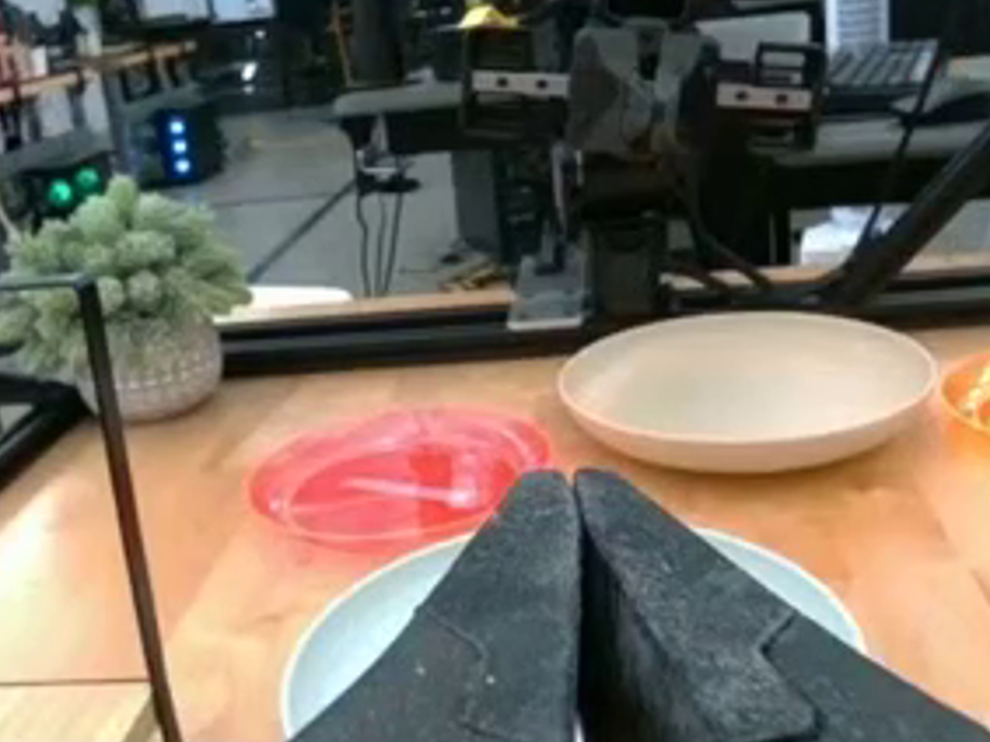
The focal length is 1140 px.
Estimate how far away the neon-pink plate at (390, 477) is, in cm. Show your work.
Real size ≈ 15.5 cm
Edges: (250, 494), (552, 460)
Apparent size = √((552 − 250)² + (494 − 460)²) = 304 px
Depth = focal length × real size / apparent size = 1140 × 15.5 / 304 = 58.1 cm
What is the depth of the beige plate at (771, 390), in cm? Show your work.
Real size ≈ 18.9 cm
Edges: (561, 392), (932, 392)
Apparent size = 932 − 561 = 371 px
Depth = focal length × real size / apparent size = 1140 × 18.9 / 371 = 58.1 cm
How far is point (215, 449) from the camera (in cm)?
65.2
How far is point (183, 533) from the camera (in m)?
0.56
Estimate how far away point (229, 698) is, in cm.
42.0
